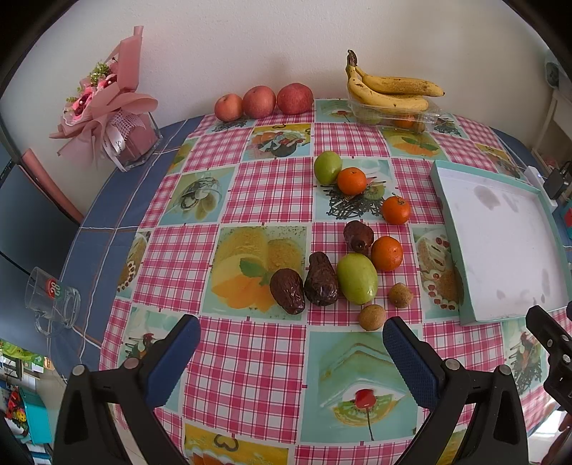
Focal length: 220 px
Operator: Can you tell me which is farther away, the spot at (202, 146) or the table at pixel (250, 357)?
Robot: The spot at (202, 146)
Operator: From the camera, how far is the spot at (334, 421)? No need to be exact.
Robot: About 16 cm
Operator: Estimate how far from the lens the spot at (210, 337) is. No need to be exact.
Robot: About 21 cm
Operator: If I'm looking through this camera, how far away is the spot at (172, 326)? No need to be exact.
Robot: About 23 cm
